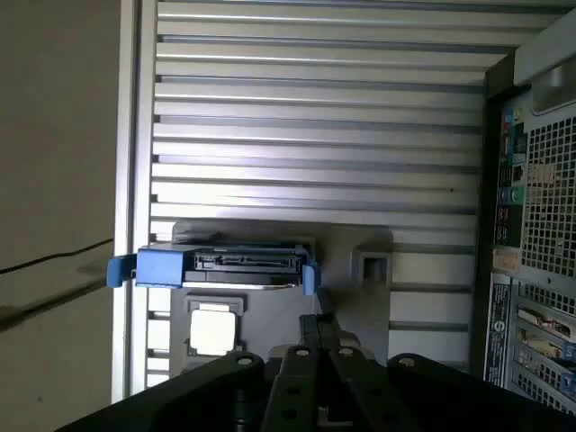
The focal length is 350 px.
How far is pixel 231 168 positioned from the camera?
35.1cm

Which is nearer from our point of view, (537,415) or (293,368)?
(537,415)

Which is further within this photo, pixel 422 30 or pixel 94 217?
pixel 94 217

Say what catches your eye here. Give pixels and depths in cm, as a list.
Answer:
- disk (243,262): 20.2 cm

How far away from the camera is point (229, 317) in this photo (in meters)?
0.334

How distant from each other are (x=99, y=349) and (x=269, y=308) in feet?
3.599

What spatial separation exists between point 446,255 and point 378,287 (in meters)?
0.076

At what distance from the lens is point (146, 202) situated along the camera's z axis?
353 millimetres

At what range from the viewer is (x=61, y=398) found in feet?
3.885

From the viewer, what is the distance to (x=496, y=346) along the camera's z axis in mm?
328

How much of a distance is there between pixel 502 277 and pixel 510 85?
0.554 ft

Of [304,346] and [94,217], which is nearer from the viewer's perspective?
[304,346]

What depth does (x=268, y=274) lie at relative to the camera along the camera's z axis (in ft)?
0.657

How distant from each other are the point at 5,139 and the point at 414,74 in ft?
4.435

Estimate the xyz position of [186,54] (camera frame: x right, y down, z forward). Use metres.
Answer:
(-0.103, -0.163, 0.349)

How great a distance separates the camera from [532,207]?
280 millimetres

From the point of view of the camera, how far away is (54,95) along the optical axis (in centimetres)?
116.0

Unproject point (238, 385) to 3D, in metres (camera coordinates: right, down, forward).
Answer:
(-0.014, 0.046, 0.095)
